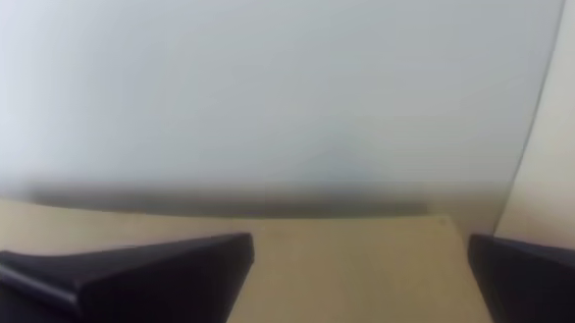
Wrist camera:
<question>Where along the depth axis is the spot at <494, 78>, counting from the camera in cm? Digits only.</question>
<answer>63.4</answer>
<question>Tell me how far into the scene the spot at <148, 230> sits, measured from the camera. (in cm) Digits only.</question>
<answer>58.5</answer>
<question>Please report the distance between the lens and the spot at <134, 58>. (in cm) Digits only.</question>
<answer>65.4</answer>
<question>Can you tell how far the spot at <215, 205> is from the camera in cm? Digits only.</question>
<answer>84.5</answer>
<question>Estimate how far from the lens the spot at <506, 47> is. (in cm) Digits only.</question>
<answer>59.2</answer>
